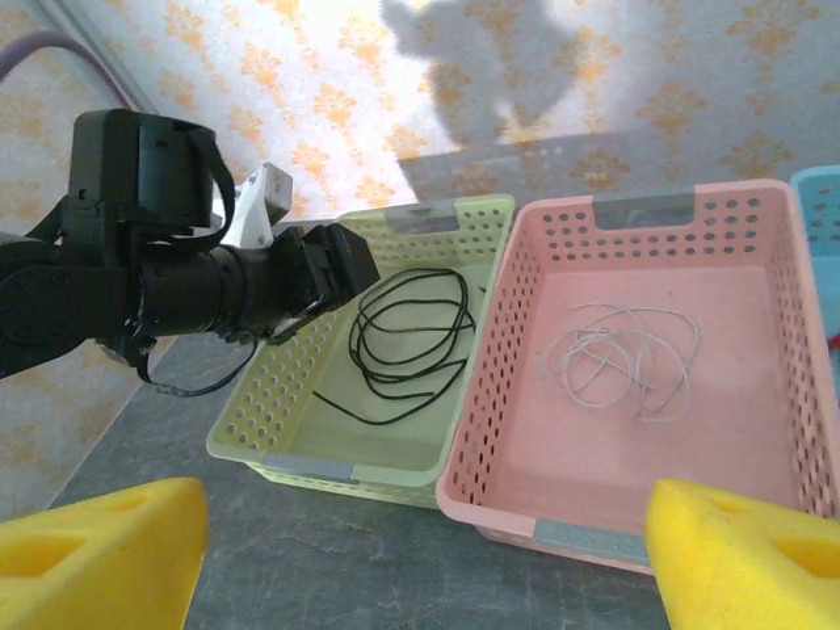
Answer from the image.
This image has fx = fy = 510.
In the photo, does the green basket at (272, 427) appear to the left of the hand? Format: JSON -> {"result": true}
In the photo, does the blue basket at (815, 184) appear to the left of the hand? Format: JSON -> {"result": false}
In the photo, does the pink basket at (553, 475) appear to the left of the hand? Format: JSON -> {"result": false}
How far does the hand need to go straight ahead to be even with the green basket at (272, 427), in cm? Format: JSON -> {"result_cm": 30.4}
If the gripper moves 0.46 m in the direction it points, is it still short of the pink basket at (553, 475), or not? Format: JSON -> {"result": false}
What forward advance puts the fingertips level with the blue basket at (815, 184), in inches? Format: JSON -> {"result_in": 12.5}
